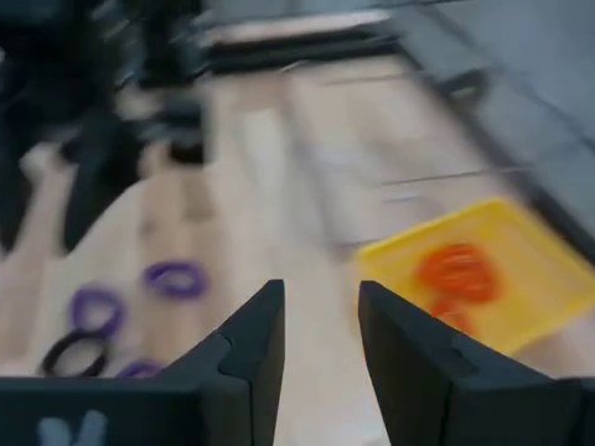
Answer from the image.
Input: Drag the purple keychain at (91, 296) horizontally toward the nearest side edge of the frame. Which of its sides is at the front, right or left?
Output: left
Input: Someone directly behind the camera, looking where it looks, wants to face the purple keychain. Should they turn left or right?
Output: left
